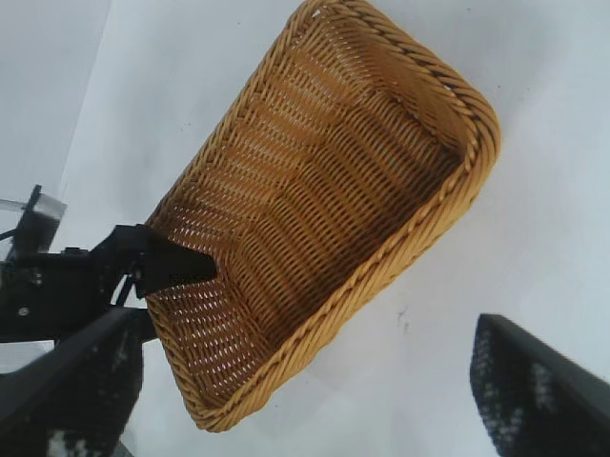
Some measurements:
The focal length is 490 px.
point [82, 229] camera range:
63.0 cm
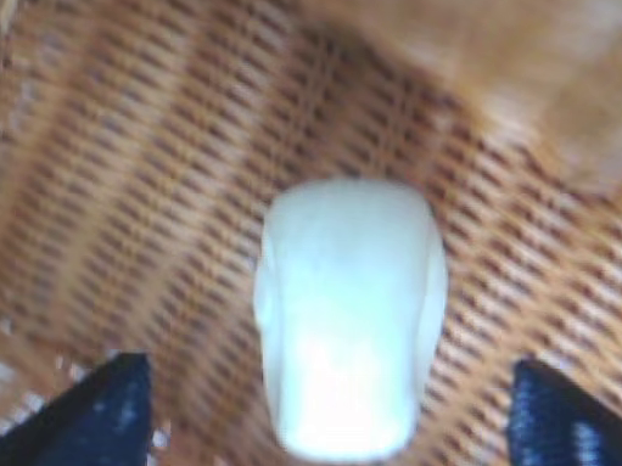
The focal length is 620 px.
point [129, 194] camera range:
17.0 cm
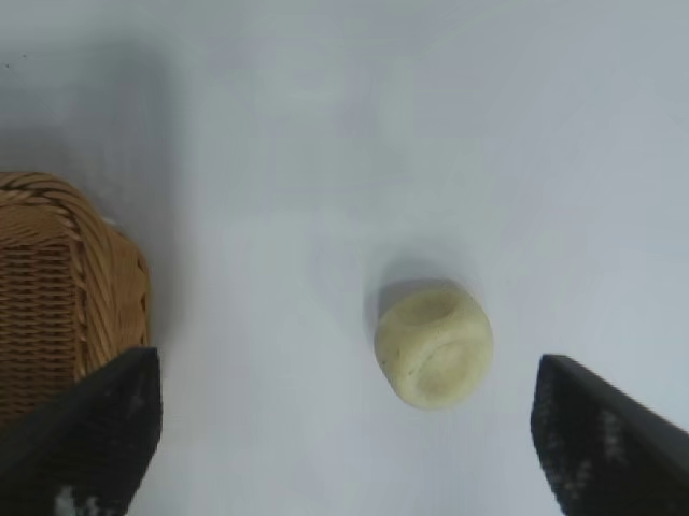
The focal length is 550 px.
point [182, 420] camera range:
32.6 cm
